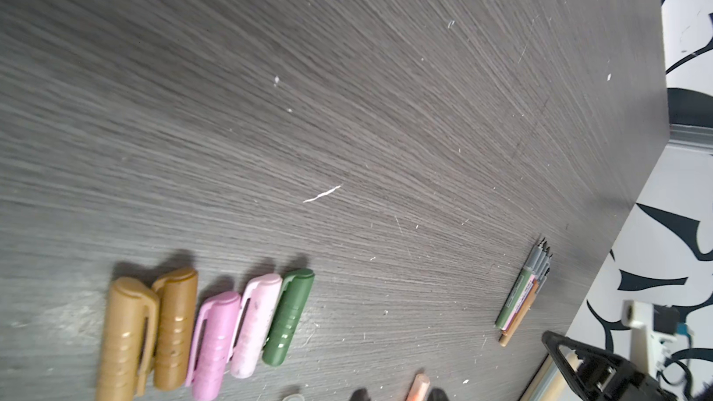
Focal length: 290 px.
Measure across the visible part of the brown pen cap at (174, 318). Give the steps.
Physical span ≈ 5.8 cm
Opposite edges: (174, 271), (174, 388)
Span in the image = 388 - 271 = 117 px
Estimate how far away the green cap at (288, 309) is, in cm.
16.8
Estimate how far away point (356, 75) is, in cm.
15.7
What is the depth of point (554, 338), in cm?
37.7
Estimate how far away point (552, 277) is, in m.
0.47
